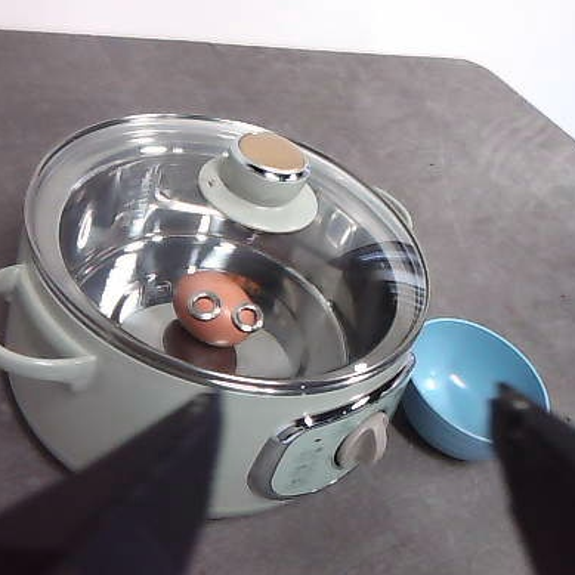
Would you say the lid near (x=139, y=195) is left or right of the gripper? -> left
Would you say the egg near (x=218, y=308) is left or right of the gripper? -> left
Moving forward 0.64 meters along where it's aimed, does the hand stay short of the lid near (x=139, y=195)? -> no
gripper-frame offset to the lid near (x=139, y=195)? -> left 0.145 meters, down 0.038 meters, forward 0.322 meters
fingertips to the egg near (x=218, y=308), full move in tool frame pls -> left 0.090 meters, down 0.100 meters, forward 0.278 meters
